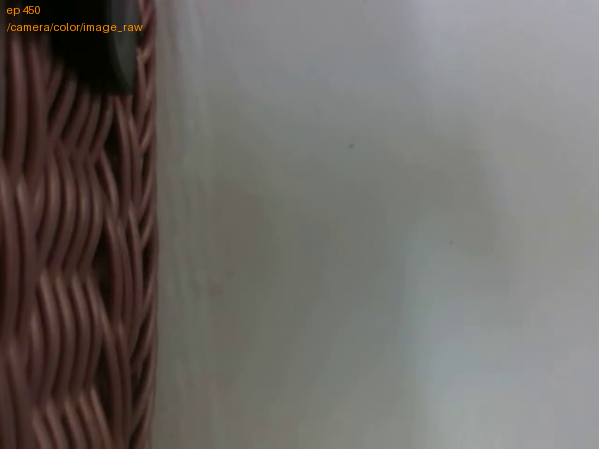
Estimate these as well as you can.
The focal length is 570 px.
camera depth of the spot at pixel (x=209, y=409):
169 mm
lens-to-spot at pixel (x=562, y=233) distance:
134 mm
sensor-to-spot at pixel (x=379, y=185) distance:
152 mm
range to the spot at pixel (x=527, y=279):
137 mm
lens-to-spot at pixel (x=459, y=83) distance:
145 mm
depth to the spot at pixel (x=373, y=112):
153 mm
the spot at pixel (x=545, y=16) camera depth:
137 mm
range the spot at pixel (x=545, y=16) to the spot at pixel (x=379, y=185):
56 mm
